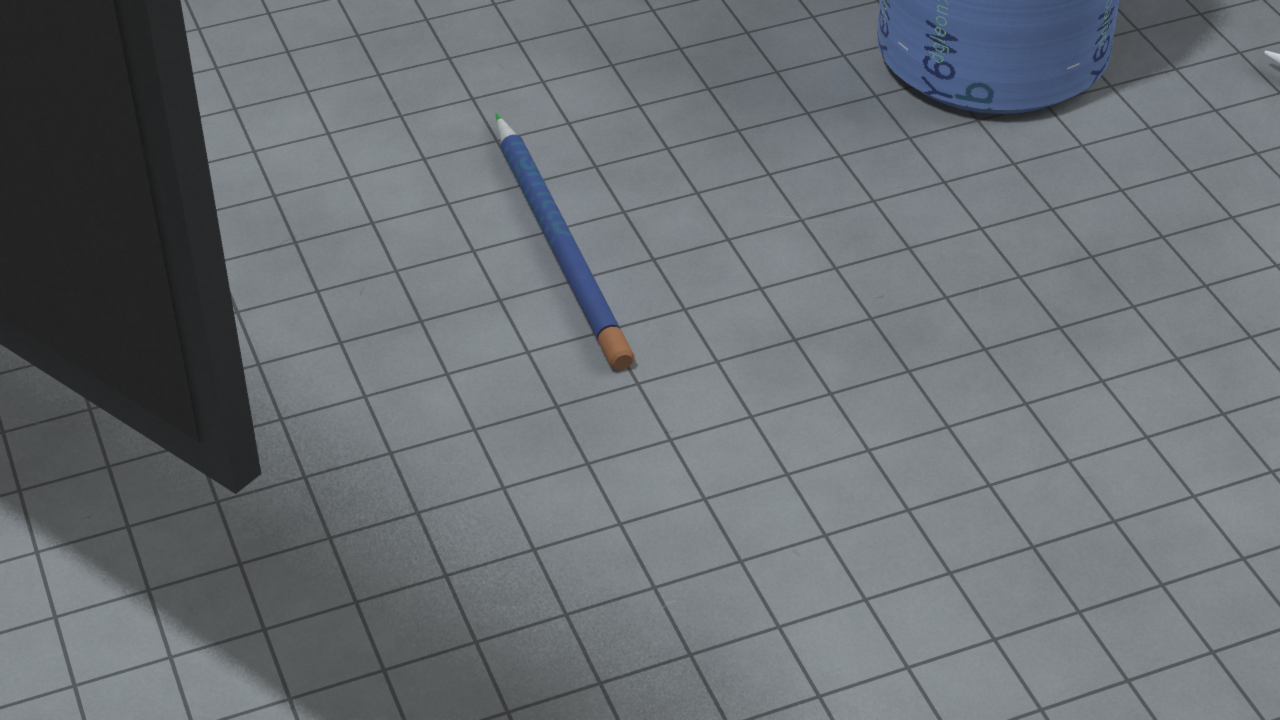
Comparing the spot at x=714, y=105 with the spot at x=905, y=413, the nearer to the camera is the spot at x=905, y=413.
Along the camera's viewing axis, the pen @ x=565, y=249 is 0.694 m out.
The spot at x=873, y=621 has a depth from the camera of 0.597 m.
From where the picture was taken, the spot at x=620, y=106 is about 0.758 m away.
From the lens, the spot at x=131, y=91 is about 0.454 m away.
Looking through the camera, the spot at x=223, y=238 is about 0.711 m away.
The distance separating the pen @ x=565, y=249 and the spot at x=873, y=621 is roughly 0.161 m.
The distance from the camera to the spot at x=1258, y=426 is 0.647 m.
